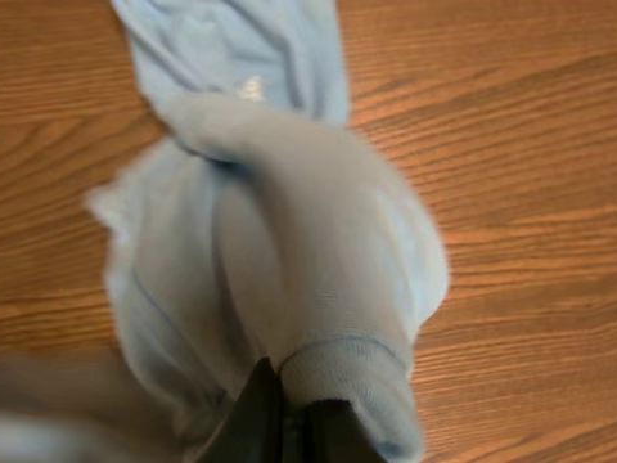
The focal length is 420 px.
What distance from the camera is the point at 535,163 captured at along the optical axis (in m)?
0.33

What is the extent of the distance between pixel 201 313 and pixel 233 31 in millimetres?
208

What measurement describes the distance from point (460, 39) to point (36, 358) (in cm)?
39.2

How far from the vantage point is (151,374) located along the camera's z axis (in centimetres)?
29.2

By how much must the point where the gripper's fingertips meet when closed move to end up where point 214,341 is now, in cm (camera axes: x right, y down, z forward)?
(-6.3, 4.3, 19.7)

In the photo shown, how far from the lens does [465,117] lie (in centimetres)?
32.3

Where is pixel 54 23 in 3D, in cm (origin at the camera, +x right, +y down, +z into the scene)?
(-18.3, -15.0, 29.3)

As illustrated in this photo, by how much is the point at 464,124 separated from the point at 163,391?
29.9 centimetres

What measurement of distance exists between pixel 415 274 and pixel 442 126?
114mm

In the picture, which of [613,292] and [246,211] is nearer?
[246,211]

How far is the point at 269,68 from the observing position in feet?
1.04

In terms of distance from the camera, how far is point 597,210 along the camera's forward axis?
1.092 feet

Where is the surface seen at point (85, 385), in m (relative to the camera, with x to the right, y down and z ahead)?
(-0.158, 0.109, 0.288)

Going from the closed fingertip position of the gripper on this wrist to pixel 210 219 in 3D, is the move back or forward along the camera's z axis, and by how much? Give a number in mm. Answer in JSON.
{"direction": "forward", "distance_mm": 211}

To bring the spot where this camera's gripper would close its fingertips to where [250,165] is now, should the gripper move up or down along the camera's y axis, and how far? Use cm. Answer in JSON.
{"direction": "up", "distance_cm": 8.2}

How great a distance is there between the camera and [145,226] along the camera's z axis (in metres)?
0.30

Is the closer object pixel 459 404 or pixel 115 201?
pixel 115 201

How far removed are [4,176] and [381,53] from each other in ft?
0.95

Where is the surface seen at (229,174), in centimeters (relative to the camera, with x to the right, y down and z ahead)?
(-5.9, -4.2, 30.8)

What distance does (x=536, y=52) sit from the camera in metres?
0.33

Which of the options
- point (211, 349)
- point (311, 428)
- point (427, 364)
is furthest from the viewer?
point (427, 364)

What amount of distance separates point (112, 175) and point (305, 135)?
0.470ft

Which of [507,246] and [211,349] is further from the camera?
[507,246]

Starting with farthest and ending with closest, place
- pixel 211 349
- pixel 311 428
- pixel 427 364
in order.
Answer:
pixel 427 364 > pixel 211 349 > pixel 311 428

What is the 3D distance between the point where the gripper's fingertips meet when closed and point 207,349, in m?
0.21

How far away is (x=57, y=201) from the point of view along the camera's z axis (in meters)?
0.29

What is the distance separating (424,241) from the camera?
0.31 m
